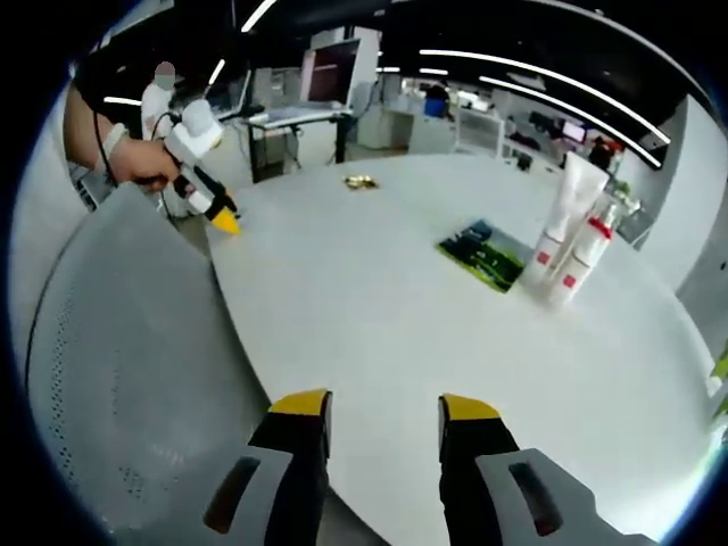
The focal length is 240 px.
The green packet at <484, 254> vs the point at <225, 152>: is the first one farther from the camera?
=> No
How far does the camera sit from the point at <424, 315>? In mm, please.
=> 233 mm
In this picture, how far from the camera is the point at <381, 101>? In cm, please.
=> 278 cm
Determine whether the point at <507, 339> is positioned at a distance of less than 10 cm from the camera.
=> No
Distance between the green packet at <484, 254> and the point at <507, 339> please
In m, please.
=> 0.14 m
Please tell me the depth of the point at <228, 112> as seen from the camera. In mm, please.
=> 862 mm
